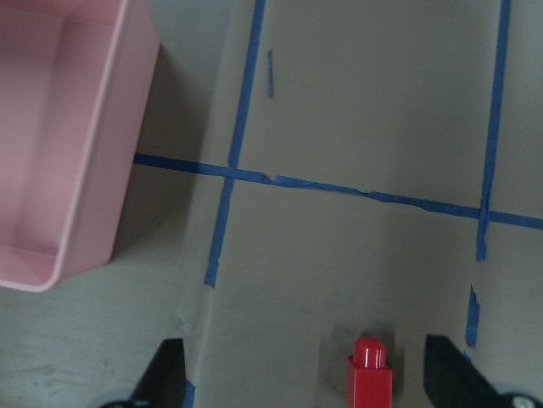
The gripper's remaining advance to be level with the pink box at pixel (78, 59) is 23.1 cm.
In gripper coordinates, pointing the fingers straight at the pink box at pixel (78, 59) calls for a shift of 19.6 cm left and 17.0 cm up.
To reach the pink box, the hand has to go left.
